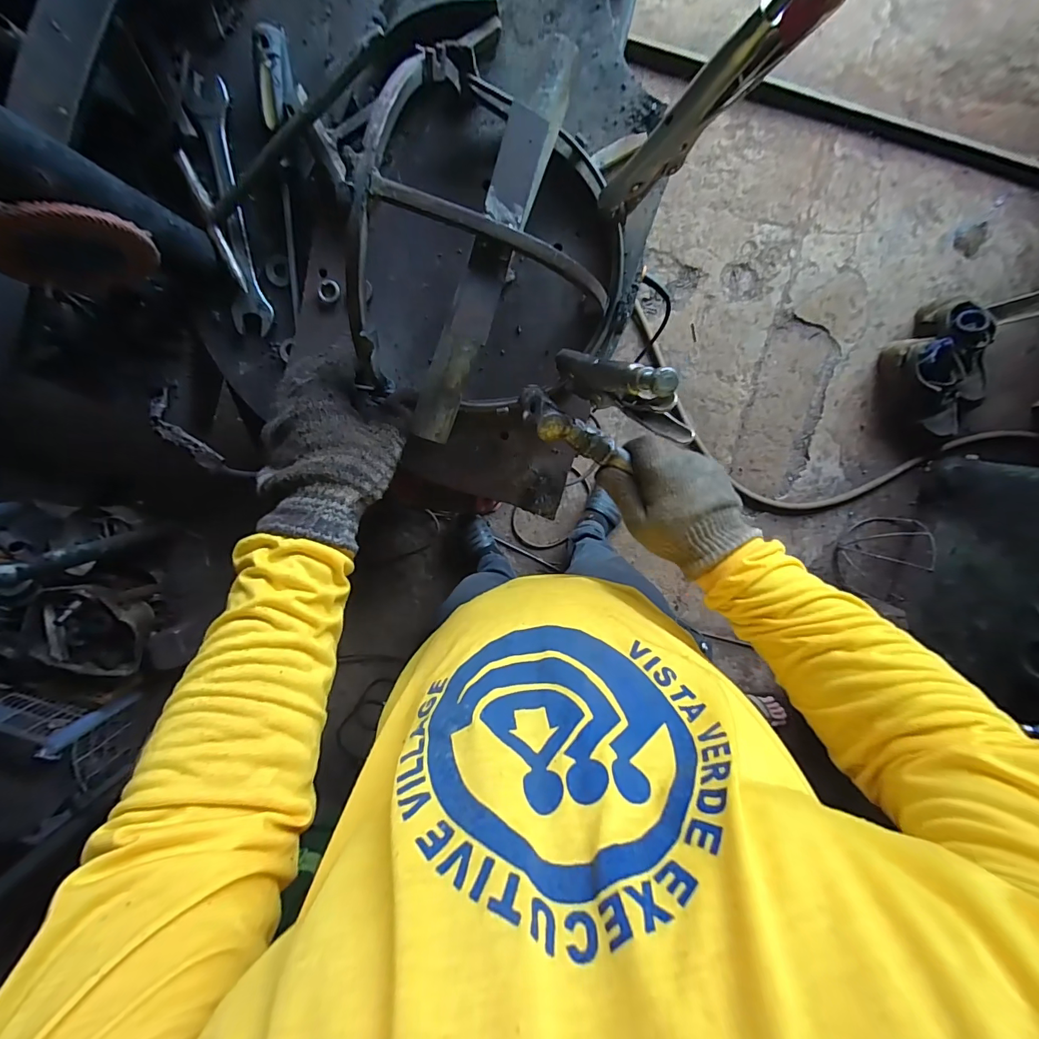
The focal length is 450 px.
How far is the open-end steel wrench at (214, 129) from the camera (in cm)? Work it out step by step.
Opposite edges: (202, 75), (260, 335)
Actual size parallel to the image plane: about 24.2 cm
Size in pixels = sqrt((260 - 202)^2 + (335 - 75)^2) = 266 px
Distance from the camera = focal length * actual size / size in pixels = 450 * 24.2 / 266 = 40.9 cm
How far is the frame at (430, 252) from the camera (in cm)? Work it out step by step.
Opposite edges: (478, 49), (478, 400)
Actual size parallel to the image plane: about 25.7 cm
Size in pixels = 400 - 49 = 351 px
Distance from the camera = focal length * actual size / size in pixels = 450 * 25.7 / 351 = 32.9 cm
